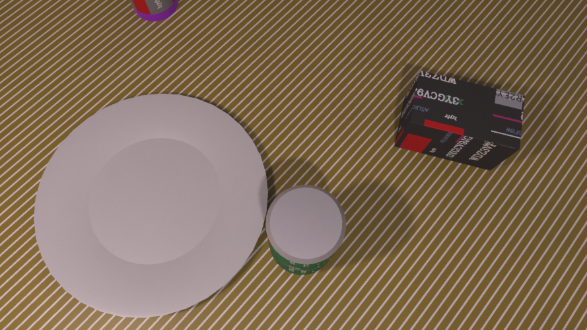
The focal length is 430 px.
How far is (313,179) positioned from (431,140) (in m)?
0.145

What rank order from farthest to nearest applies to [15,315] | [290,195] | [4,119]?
[4,119]
[15,315]
[290,195]

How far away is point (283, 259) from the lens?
0.401 metres

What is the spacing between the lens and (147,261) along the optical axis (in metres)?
0.481

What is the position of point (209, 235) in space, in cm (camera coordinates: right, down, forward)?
(-9.6, 8.0, 49.1)

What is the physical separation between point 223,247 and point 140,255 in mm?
93

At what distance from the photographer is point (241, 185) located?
1.658 ft

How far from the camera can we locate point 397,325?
46.7cm

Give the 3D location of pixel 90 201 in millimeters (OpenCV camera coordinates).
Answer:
(-237, 43, 502)

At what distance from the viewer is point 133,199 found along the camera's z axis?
1.654 ft

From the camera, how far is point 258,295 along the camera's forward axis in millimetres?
474

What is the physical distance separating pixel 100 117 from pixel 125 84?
0.191 ft

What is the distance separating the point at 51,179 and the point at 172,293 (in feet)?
0.650

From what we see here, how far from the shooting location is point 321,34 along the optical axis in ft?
1.938

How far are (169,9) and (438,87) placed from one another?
1.212ft

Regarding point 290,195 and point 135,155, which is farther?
point 135,155

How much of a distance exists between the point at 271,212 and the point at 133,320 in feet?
0.683

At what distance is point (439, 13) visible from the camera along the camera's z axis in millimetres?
606

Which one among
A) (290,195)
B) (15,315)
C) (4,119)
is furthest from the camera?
(4,119)

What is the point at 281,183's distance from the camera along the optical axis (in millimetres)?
518

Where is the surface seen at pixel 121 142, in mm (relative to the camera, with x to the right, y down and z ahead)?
(-210, -28, 525)

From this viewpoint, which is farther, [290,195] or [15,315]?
[15,315]

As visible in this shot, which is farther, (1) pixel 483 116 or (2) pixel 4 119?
(2) pixel 4 119
